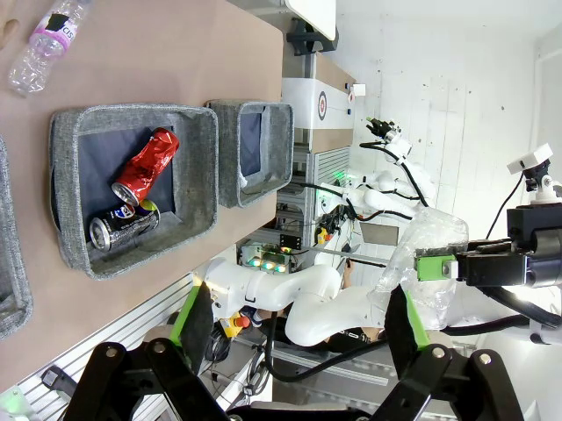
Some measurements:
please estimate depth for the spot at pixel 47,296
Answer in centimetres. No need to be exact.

35

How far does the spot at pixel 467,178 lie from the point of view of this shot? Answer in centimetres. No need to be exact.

304

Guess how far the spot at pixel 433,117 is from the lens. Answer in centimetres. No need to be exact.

301

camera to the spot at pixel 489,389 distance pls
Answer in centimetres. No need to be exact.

7

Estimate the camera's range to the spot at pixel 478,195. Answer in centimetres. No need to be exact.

304

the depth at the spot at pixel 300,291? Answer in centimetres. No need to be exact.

87

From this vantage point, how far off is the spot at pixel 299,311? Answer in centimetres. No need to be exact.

79

